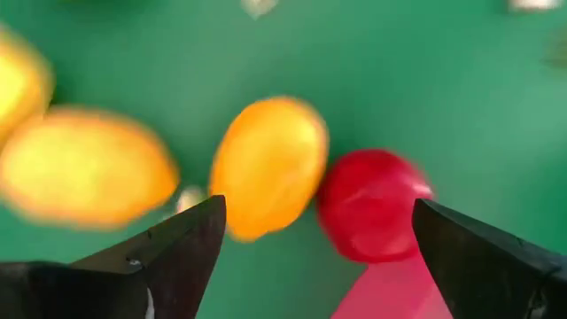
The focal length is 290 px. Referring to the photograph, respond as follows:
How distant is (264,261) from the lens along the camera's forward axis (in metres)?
0.206

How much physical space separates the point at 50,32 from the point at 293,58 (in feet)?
0.460

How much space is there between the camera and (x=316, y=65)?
0.186 m

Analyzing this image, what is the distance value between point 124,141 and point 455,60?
218 mm

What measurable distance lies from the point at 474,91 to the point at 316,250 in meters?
0.163

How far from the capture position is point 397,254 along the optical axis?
0.536ft

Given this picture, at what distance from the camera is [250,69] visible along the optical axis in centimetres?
18.0

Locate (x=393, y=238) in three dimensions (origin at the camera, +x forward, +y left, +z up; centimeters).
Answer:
(16.0, -6.0, -4.3)

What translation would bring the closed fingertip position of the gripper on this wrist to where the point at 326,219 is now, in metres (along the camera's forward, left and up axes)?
(0.062, -0.014, -0.015)

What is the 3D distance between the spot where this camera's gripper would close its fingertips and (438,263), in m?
0.045

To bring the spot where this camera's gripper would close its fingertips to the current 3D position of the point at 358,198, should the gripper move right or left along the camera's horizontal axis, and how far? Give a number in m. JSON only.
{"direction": "right", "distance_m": 0.030}

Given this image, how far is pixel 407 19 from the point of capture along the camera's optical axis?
7.46 inches

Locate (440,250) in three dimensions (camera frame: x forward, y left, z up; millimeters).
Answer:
(87, -47, -27)

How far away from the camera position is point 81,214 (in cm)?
13.8

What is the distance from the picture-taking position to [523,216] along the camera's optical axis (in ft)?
0.764

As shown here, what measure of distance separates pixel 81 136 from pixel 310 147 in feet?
0.369

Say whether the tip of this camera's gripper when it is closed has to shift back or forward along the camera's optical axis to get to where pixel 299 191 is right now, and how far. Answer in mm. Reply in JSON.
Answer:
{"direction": "forward", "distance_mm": 40}

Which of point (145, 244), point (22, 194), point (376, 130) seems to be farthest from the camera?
point (376, 130)

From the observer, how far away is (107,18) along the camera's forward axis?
164 millimetres

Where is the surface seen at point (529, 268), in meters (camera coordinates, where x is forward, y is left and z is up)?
(0.060, -0.052, -0.023)

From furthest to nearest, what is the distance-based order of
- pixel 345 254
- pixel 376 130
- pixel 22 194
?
pixel 376 130, pixel 345 254, pixel 22 194

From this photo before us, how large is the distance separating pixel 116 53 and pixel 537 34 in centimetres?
28.5

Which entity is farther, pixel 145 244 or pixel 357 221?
pixel 357 221

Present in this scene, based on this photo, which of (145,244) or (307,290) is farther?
(307,290)

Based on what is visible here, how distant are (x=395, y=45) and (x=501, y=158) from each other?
123 mm

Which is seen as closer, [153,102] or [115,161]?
[115,161]

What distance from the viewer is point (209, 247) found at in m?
0.098
